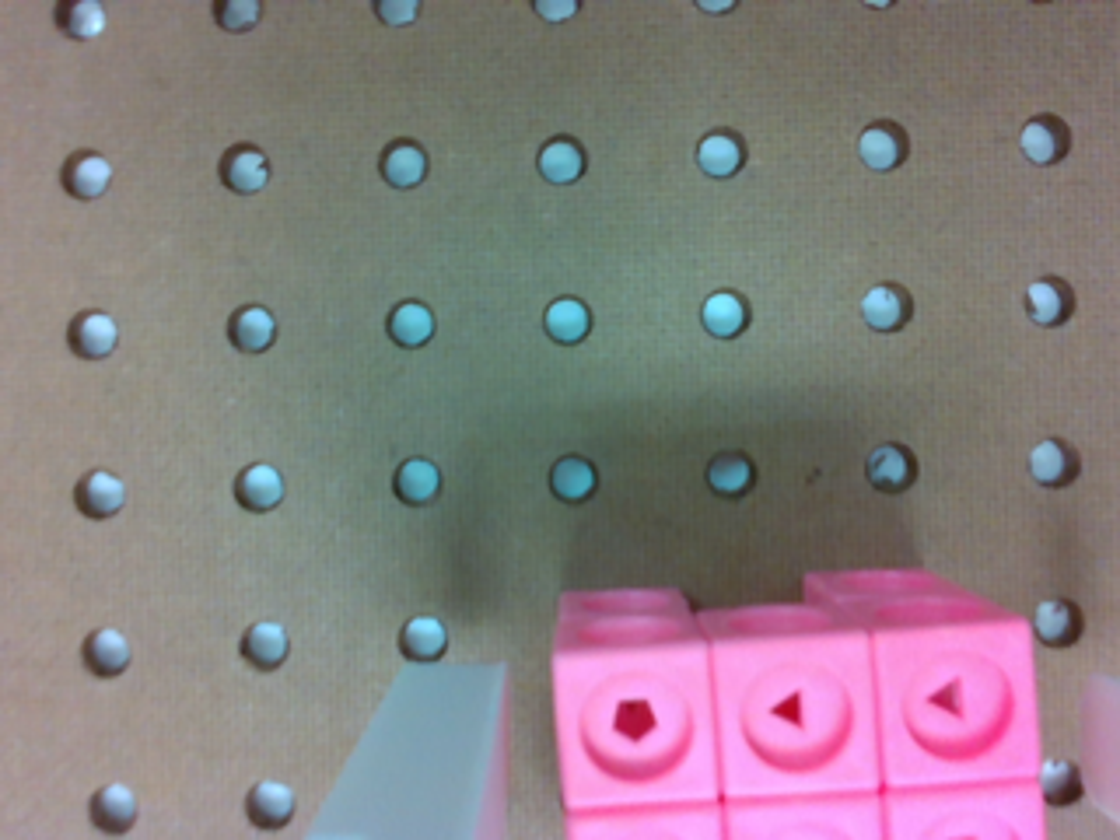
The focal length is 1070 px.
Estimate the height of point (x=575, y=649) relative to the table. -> It's 0.035 m up.
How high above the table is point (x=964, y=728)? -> Its height is 0.038 m.
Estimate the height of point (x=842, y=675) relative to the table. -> Its height is 0.038 m.
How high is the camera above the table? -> The camera is at 0.170 m.
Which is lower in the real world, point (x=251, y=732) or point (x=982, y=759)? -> Point (x=251, y=732) is lower.
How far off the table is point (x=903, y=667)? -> It's 0.038 m up.
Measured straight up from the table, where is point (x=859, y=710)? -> It's 0.038 m up.
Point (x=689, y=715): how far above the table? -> Its height is 0.038 m.
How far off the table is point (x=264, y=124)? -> Its height is 0.000 m.
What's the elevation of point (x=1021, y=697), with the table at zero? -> It's 0.039 m up.
